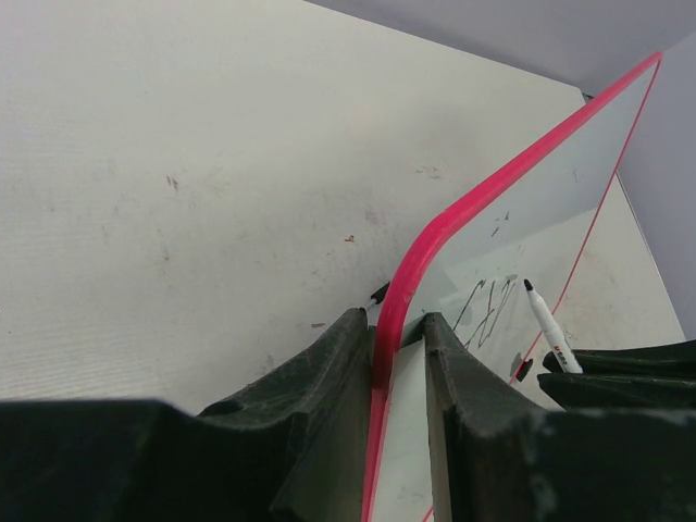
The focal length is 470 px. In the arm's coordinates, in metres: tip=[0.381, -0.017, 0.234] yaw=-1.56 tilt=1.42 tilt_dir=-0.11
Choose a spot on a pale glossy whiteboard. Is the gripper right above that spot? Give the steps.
Pale glossy whiteboard: pixel (463, 258)
Where the gripper would land: (395, 320)
Gap right in the image ≈ 0.014 m
Gap up in the image ≈ 0.020 m
Image right, in the arm's axes = (cos(yaw), sin(yaw)) = (cos(-1.56), sin(-1.56)) = (0.011, -1.000)
Image up, in the arm's axes = (-sin(yaw), cos(yaw)) = (1.000, 0.011)
Move = gap right × image right + gap up × image up = 0.014 × (0.011, -1.000) + 0.020 × (1.000, 0.011) = (0.020, -0.014) m
Goal = tip + move = (0.381, -0.017) + (0.020, -0.014) = (0.401, -0.031) m
Distance to move = √(0.020² + (-0.014)²) = 0.024 m
Lined up (within 0.02 m)? 0.024 ≥ 0.02, so no
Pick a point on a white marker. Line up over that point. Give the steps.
White marker: pixel (562, 359)
Where the gripper would land: (395, 320)
Gap right in the image ≈ 0.161 m
Gap up in the image ≈ 0.030 m (measured in the arm's xy plane; from this camera angle, the point appears below the landing spot)
Image right, in the arm's axes = (cos(yaw), sin(yaw)) = (cos(-1.56), sin(-1.56)) = (0.011, -1.000)
Image up, in the arm's axes = (-sin(yaw), cos(yaw)) = (1.000, 0.011)
Move = gap right × image right + gap up × image up = 0.161 × (0.011, -1.000) + 0.030 × (1.000, 0.011) = (0.032, -0.161) m
Goal = tip + move = (0.381, -0.017) + (0.032, -0.161) = (0.413, -0.178) m
Distance to move = √(0.032² + (-0.161)²) = 0.164 m
Already lined up (within 0.02 m)? 0.164 ≥ 0.02, so no
